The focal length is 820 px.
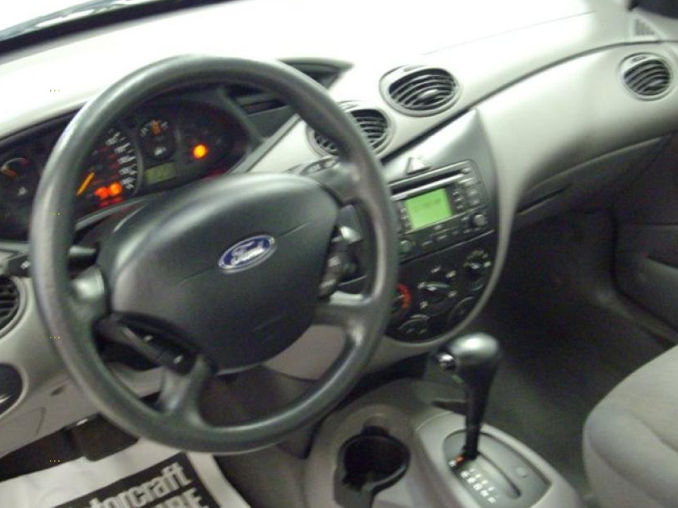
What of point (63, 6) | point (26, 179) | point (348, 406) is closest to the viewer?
point (26, 179)

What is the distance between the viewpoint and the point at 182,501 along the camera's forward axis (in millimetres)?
1473

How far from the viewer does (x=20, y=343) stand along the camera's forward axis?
1049 millimetres

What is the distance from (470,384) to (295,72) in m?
0.60

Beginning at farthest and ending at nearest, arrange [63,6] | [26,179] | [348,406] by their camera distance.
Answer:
1. [348,406]
2. [63,6]
3. [26,179]

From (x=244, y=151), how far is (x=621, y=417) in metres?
0.68

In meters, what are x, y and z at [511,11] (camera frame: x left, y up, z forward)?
(-0.33, 0.47, 1.59)

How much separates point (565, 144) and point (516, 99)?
137 mm

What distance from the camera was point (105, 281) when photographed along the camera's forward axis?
2.82 feet

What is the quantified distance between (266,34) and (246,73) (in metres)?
0.44

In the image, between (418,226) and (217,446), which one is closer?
(217,446)

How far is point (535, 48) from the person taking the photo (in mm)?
1531

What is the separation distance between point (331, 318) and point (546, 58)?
30.4 inches

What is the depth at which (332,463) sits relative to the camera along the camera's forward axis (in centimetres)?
148

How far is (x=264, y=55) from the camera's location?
1244 millimetres

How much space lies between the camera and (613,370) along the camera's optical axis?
197 cm

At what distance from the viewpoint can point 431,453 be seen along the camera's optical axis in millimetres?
1410

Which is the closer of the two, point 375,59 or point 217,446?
point 217,446

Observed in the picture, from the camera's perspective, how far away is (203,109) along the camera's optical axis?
46.0 inches

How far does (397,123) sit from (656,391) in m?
0.57

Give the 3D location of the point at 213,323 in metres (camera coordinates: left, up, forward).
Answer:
(0.14, -0.08, 0.91)

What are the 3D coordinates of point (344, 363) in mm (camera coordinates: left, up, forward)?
(-7, -133, 1007)

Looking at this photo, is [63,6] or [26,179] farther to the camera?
[63,6]
